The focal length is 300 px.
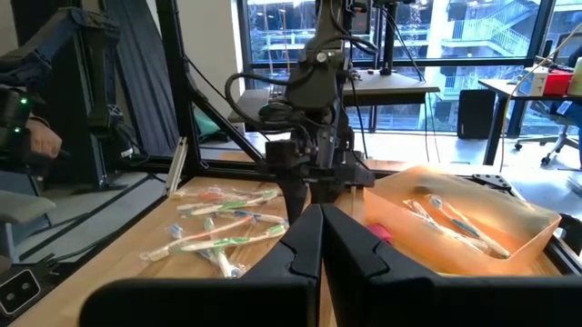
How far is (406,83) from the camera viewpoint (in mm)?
1204

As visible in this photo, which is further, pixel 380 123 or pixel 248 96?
pixel 380 123

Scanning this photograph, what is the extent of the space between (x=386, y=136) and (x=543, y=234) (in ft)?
11.121

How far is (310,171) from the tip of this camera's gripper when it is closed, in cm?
30.4

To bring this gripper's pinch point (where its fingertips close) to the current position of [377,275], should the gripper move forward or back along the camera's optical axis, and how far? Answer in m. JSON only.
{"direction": "back", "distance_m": 0.052}

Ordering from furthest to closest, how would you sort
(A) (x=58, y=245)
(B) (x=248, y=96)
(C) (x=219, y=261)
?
1. (A) (x=58, y=245)
2. (B) (x=248, y=96)
3. (C) (x=219, y=261)

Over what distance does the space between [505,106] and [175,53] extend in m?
2.368

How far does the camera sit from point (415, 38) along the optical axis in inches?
131.86

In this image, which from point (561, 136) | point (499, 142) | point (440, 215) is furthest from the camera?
point (561, 136)

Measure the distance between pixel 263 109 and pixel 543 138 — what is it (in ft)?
11.277

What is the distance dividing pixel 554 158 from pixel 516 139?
0.438 m

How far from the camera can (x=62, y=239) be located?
76.26 inches

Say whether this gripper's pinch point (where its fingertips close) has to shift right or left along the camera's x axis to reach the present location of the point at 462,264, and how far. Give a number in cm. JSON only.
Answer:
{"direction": "right", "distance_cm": 22.1}

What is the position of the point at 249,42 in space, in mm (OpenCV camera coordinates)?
(-600, -1524, 3694)

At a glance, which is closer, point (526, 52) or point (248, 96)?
point (248, 96)

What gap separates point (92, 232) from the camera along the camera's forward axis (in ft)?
6.548

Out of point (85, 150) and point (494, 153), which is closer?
point (494, 153)

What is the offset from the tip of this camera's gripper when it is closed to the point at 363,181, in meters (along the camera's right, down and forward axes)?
(0.076, 0.005, 0.277)

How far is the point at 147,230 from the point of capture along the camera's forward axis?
1.826 ft

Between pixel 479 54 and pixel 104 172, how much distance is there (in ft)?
13.682

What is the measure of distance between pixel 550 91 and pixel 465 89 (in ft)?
4.820

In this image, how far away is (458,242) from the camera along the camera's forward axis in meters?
0.414

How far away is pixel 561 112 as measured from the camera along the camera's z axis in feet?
8.468

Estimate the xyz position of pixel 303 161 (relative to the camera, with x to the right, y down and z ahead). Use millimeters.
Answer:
(8, -2, 399)

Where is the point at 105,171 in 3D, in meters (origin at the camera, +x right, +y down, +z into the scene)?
(-1.859, 0.079, 2.819)

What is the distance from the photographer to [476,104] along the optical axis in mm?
3271

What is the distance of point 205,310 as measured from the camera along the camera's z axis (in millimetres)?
35
